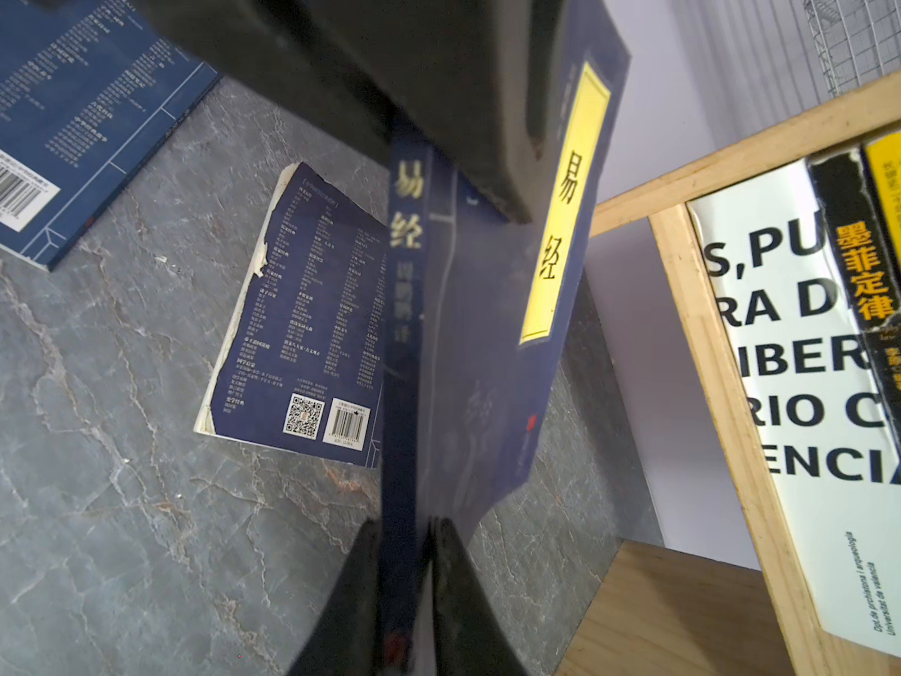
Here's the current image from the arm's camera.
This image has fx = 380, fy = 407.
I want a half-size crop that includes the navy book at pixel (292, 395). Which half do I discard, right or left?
right
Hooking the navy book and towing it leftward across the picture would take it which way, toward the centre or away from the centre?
away from the centre
